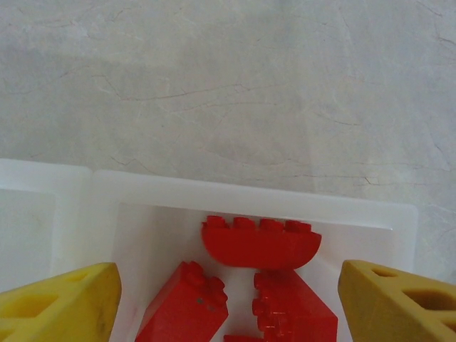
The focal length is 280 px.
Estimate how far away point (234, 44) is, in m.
0.18
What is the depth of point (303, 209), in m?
0.10
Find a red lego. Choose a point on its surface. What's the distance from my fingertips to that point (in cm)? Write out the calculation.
Where the fingertips would meet: at (229, 277), depth ≈ 9.3 cm
Red lego: at (276, 246), depth ≈ 13.7 cm
Forward = object depth - fingertip depth = 13.7 - 9.3 = 4.4 cm
Right of the fingertips ≈ 2.4 cm
Down from the fingertips ≈ 0.1 cm
Total distance = sqrt(forward^2 + right^2 + down^2) = sqrt(4.4^2 + 2.4^2 + 0.1^2) = 5.0 cm
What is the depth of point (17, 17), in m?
0.17
